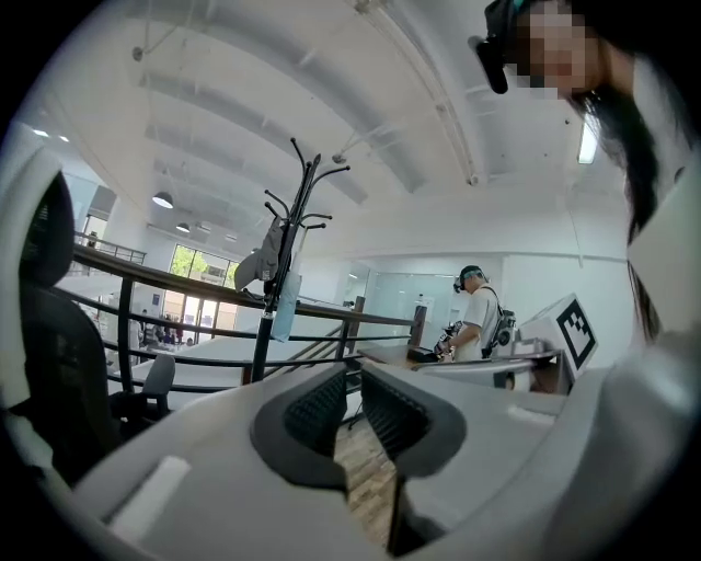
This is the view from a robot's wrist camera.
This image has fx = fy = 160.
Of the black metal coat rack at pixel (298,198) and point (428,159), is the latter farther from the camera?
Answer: Yes
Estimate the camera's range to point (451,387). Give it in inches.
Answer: 2.3 inches
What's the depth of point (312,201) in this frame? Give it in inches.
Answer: 163.8 inches
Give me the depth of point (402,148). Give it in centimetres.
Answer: 217.1 centimetres
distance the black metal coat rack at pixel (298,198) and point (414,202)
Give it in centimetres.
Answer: 313.4 centimetres
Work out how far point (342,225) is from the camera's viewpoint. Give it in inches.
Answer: 170.8 inches
